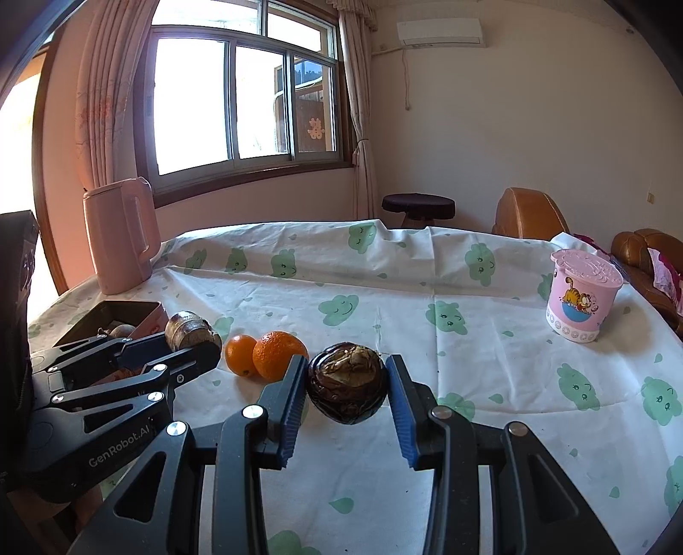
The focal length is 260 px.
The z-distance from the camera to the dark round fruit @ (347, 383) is 10 centimeters.
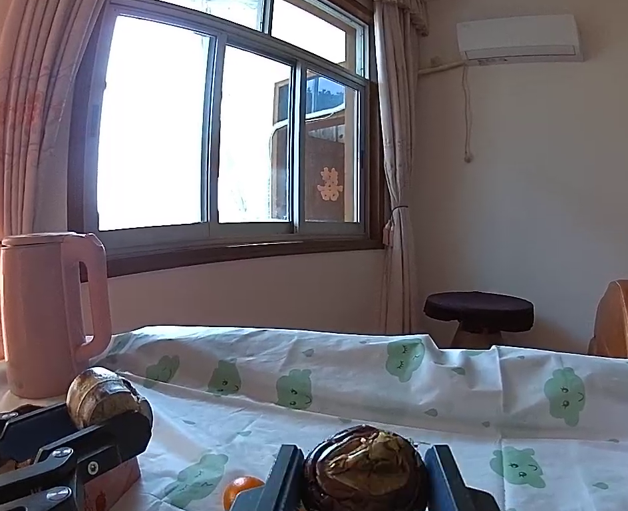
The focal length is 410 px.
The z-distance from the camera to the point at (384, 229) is 247 centimeters.
